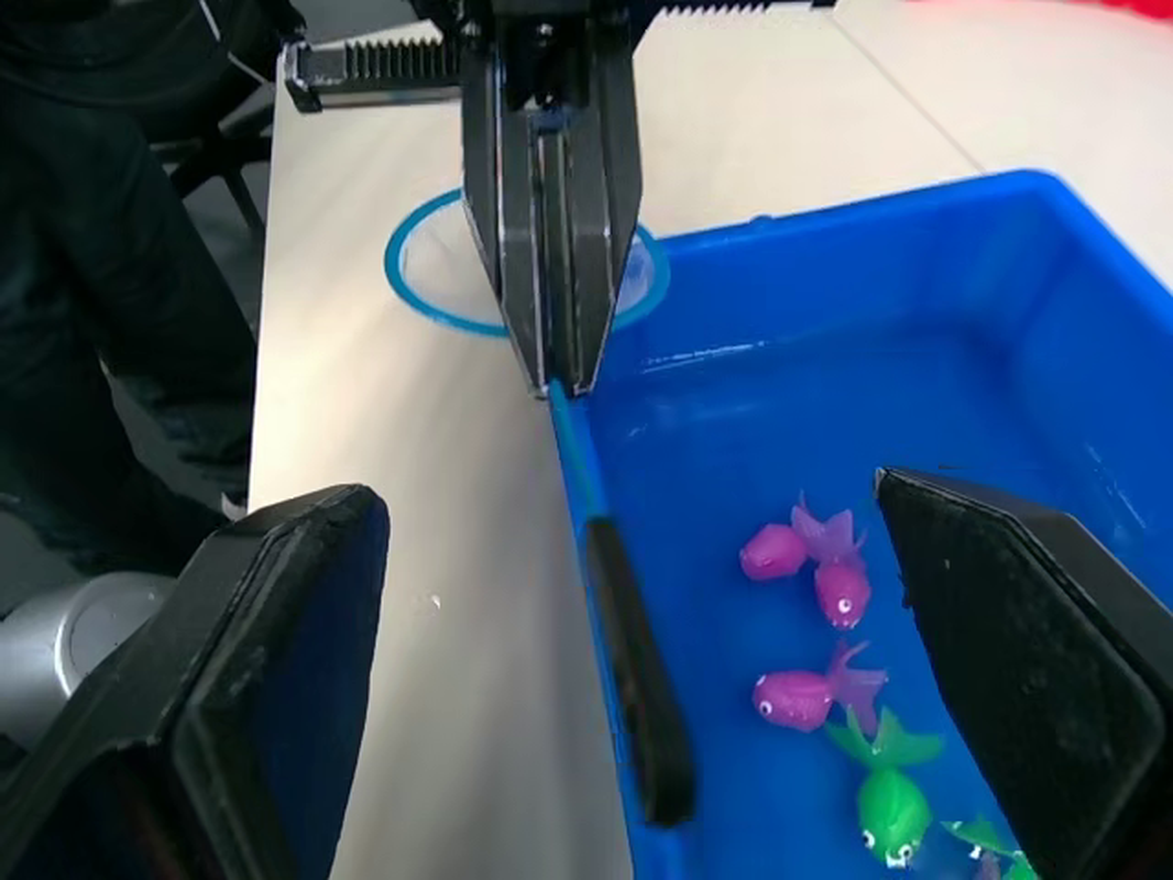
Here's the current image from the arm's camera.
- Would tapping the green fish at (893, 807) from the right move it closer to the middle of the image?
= yes
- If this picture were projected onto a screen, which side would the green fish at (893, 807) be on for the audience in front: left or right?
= right
